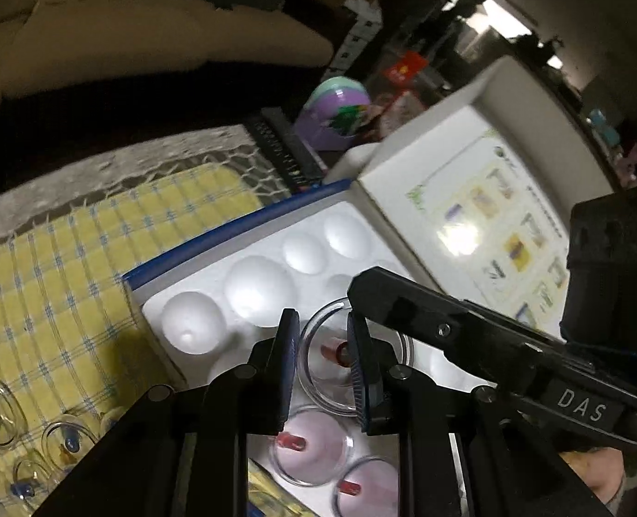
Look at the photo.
Input: Please identify which of the spot at 342,37 and the spot at 483,216 is nearest the camera. Use a full sentence.
Output: The nearer to the camera, of the spot at 342,37 and the spot at 483,216, is the spot at 483,216.
Input: Which is the more distant of the spot at 430,22 and the spot at 527,66? Use a full sentence.
Output: Of the spot at 430,22 and the spot at 527,66, the more distant from the viewpoint is the spot at 430,22.
Input: Less than 70 cm from the camera: is that where the spot at 439,152 is? Answer yes or no.
Output: yes
Input: please estimate depth for the spot at 499,236
Use a full sentence.
Output: Looking through the camera, the spot at 499,236 is about 31.4 cm away.
Input: Quick check: how far is the spot at 560,282 from the spot at 483,216? Use a full sentence.
Output: The actual distance between the spot at 560,282 and the spot at 483,216 is close to 17.2 cm.
